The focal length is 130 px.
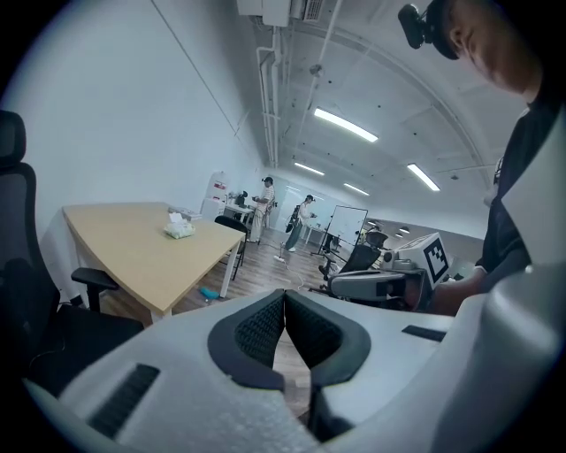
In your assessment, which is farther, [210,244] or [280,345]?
[280,345]

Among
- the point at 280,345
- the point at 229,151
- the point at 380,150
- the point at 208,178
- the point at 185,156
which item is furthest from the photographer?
the point at 380,150

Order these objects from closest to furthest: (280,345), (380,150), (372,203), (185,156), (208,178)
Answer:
1. (280,345)
2. (185,156)
3. (208,178)
4. (380,150)
5. (372,203)

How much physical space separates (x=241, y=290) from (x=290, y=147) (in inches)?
220.10

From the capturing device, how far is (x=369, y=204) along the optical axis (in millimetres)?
5490

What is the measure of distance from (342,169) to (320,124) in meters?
2.484

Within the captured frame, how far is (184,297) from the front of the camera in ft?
3.404

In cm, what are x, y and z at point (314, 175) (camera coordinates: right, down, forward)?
(132.3, -203.1, 540.2)

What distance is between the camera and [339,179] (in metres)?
5.381

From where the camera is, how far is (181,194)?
148.9 cm

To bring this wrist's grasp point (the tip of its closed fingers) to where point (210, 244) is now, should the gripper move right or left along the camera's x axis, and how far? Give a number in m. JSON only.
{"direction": "left", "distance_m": 0.442}

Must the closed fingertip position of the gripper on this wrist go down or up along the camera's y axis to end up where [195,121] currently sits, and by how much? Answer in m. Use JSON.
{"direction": "up", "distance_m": 1.255}

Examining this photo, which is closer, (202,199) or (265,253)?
(202,199)

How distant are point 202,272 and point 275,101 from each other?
2.666m

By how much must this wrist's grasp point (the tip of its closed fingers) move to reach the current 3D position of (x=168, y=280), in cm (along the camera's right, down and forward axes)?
(-38.9, 13.8, 23.5)

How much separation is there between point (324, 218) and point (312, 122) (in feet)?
12.060

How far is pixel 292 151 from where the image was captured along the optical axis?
5278 millimetres

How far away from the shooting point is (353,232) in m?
3.136

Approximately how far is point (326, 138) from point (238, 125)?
10.393 feet

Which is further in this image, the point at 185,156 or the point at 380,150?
the point at 380,150

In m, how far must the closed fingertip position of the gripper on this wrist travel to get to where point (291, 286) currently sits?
2.129

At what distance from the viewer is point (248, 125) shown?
2596mm

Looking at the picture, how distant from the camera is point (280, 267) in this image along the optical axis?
2570 millimetres

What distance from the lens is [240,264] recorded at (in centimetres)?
214.0

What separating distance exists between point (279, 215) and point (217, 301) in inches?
178.07

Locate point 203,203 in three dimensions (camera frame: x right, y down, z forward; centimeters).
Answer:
(-135.0, -33.5, 207.7)

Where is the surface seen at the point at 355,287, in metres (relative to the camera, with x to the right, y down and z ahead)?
(0.099, 0.086, 0.158)
